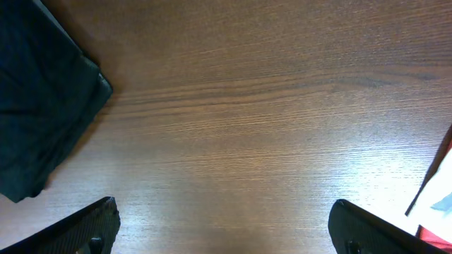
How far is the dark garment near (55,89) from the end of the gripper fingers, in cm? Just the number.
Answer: 35.1
